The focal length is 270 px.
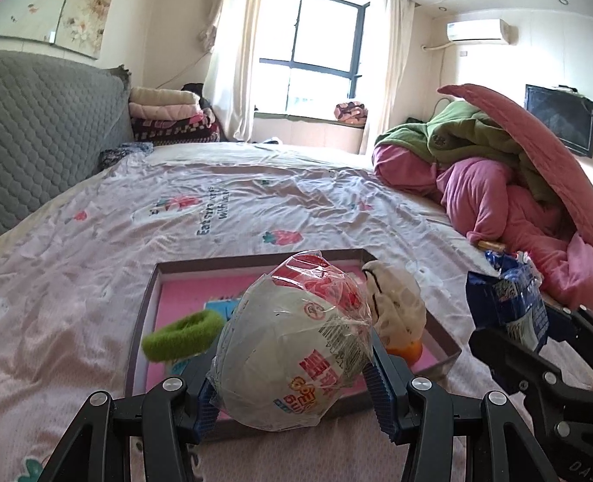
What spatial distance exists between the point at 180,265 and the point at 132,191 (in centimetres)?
42.9

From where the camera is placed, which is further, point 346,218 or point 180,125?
point 180,125

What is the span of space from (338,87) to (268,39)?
45.72 inches

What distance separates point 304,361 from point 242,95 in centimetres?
272.2

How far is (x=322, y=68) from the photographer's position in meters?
3.063

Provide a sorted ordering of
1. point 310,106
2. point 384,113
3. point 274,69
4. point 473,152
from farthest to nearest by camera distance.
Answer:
point 310,106 → point 274,69 → point 384,113 → point 473,152

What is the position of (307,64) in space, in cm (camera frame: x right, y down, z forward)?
(14.2, -236.6, 300.4)

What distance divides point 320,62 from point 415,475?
389.8 centimetres

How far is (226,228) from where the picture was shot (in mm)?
481

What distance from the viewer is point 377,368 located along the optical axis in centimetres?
8.4

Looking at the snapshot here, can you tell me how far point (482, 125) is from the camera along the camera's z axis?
63.6 centimetres

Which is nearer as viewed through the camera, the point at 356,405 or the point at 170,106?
the point at 356,405

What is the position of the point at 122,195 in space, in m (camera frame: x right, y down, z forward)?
(-0.446, -0.126, 0.574)

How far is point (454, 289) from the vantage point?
1.233ft

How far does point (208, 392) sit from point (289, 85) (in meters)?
3.701

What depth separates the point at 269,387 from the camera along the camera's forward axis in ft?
0.220

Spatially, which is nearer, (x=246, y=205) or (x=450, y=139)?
(x=246, y=205)

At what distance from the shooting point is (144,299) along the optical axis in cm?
25.2

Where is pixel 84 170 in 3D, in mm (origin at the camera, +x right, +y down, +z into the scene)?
(-898, -320, 840)

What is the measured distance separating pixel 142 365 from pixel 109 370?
0.143ft

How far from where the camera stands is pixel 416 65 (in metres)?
2.590

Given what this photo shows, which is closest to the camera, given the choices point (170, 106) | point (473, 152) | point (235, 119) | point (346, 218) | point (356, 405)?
point (356, 405)

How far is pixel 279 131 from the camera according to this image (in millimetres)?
2751
